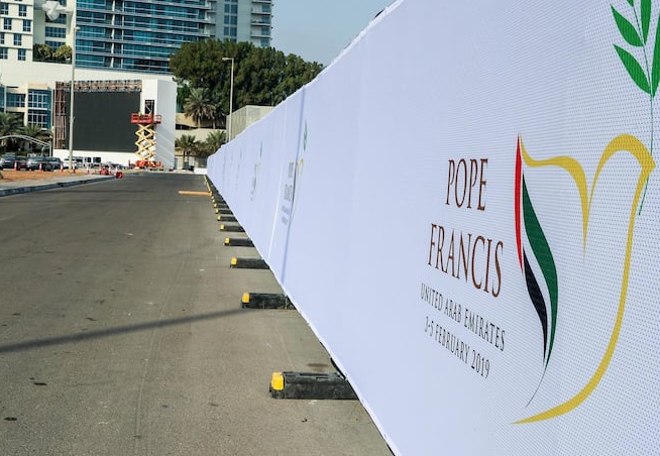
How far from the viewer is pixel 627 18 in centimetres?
217

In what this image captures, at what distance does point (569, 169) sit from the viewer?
2.49 metres

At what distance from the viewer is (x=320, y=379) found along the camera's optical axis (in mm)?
6159

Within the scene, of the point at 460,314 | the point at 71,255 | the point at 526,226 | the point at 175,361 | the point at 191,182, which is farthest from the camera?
the point at 191,182

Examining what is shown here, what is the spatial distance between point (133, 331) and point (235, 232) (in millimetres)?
12699

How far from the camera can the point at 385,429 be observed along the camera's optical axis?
4.52m

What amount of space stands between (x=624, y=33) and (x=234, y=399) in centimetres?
446

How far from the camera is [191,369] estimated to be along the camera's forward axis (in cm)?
682

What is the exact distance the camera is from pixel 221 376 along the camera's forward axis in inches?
262

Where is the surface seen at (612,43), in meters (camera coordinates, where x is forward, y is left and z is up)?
(2.25, -0.76, 0.50)

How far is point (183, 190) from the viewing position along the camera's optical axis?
48767 millimetres

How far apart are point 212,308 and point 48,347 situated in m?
2.69

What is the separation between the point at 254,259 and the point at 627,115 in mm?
11718

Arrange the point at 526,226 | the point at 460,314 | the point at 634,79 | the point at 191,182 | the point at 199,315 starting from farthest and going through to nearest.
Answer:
the point at 191,182, the point at 199,315, the point at 460,314, the point at 526,226, the point at 634,79

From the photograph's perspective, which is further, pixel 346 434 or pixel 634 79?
pixel 346 434

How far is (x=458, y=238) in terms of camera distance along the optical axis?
3.38 m

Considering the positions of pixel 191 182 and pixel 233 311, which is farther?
pixel 191 182

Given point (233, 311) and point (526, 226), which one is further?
point (233, 311)

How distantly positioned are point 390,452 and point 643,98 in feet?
11.4

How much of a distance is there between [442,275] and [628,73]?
154 centimetres

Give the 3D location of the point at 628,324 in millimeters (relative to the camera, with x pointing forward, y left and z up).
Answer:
(2089, -744, -241)

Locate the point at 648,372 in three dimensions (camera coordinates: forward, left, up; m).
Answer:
(1.98, -0.75, -0.34)

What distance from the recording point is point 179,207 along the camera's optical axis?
101 feet
